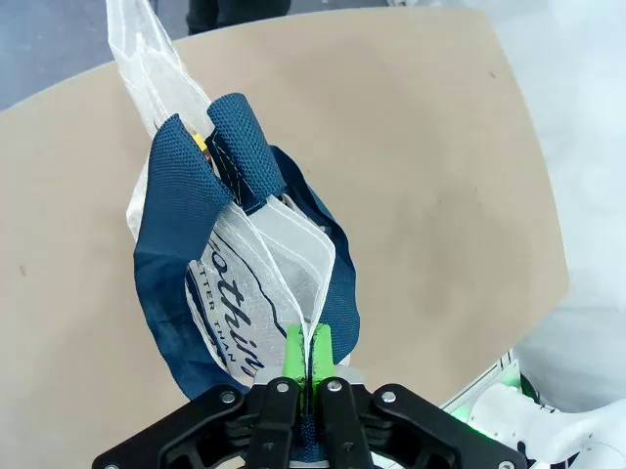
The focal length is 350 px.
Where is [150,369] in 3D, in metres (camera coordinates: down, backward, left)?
(0.143, -0.344, 0.179)

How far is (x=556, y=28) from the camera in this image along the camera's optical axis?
0.69m

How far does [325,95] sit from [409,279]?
0.26 m

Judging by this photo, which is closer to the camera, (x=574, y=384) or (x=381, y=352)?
(x=381, y=352)

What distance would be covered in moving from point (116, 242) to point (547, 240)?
683 millimetres

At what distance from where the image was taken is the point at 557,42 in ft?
2.33

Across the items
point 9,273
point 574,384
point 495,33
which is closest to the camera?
point 9,273

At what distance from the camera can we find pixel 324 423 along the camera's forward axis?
3.47 inches

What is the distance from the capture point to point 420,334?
459 millimetres

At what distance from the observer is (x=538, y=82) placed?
32.97 inches

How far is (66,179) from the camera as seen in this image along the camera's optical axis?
31.3 cm

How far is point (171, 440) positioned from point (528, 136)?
683mm

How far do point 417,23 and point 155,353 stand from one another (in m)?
0.58

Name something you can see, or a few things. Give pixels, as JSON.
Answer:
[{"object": "bag", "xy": [269, 244]}]

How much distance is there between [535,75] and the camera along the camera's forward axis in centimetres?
83.2

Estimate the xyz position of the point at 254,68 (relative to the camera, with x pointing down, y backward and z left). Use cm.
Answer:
(-20.1, -38.2, 6.9)

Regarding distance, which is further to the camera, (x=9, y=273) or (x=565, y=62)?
(x=565, y=62)

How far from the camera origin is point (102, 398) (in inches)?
12.70
